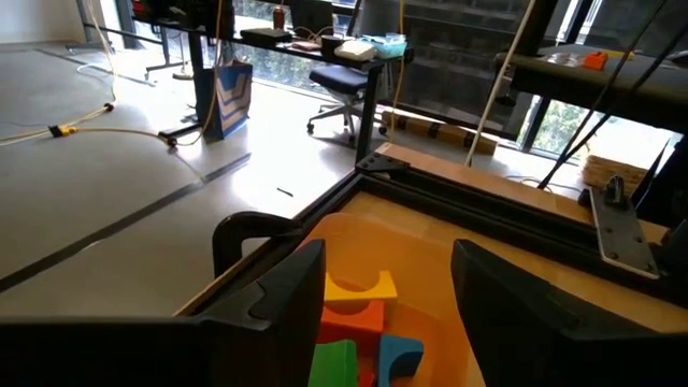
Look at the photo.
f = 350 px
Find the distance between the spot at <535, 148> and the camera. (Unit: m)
About 2.90 metres from the camera.
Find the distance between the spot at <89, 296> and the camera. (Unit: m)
About 1.25 metres from the camera.
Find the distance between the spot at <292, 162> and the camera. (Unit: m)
About 2.32 metres from the camera.
